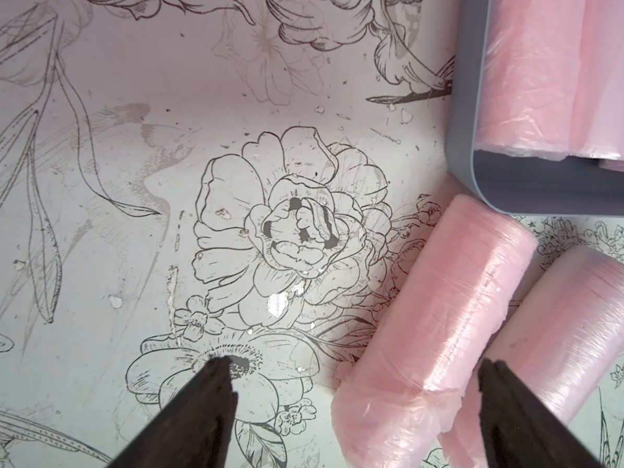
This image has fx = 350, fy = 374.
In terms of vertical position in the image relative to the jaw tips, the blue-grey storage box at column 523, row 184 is further up.
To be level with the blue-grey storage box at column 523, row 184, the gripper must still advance 0.126 m.
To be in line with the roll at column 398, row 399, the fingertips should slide 0.018 m right.
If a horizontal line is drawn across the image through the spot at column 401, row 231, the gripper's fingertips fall below it.
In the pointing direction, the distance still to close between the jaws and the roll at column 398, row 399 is 0.042 m.
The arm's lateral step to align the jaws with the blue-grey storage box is 0.099 m right.
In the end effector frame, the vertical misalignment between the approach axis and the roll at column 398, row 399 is 0.072 m down.
